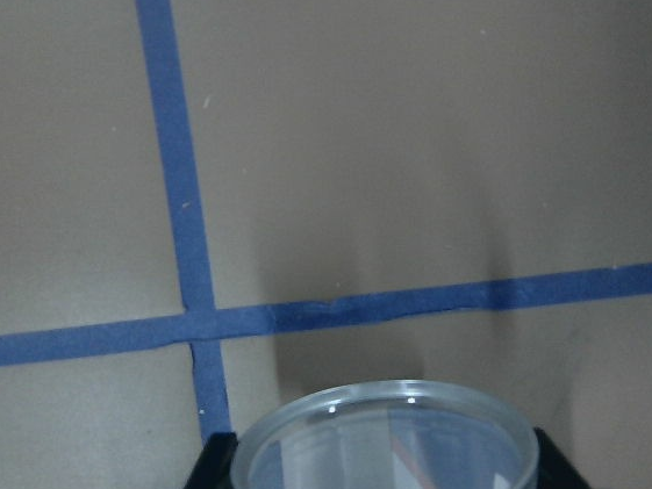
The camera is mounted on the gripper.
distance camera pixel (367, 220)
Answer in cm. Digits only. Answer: 16.7
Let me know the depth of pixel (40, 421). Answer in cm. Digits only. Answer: 17.5
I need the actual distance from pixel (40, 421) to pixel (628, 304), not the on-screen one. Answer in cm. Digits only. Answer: 19.2
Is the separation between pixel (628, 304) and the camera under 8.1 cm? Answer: No.
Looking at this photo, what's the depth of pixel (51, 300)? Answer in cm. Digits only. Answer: 17.0
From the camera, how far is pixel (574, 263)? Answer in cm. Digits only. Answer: 16.8
